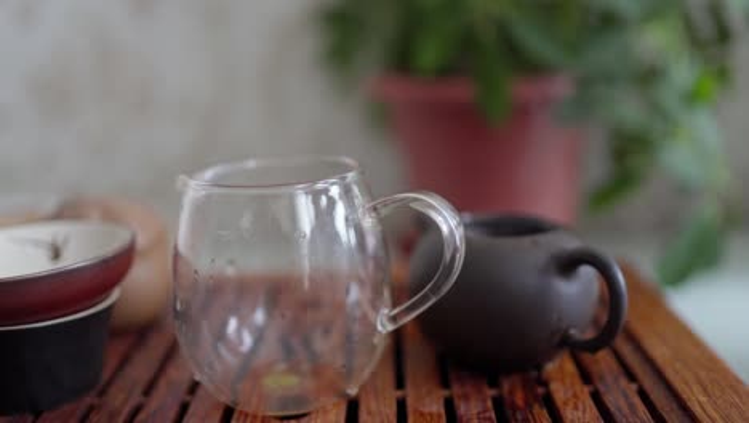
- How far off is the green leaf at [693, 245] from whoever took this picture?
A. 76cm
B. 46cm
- A. 76cm
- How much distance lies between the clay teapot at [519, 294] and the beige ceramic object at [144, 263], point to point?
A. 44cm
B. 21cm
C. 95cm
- B. 21cm
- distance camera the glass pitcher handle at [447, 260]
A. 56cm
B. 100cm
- A. 56cm
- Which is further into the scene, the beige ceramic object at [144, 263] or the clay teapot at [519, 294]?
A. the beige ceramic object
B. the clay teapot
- A. the beige ceramic object
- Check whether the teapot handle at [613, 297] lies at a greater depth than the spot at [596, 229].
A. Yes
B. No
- B. No
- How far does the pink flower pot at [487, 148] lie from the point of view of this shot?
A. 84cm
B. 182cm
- A. 84cm
